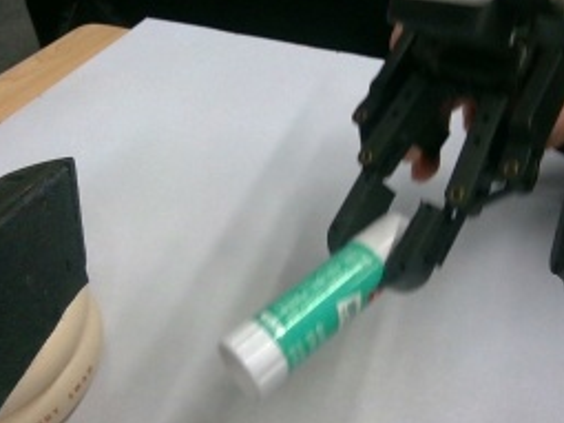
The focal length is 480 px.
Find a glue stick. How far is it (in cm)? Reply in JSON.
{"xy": [277, 339], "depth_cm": 17.5}
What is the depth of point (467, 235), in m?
0.341
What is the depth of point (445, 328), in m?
0.285
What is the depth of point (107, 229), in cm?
34.1
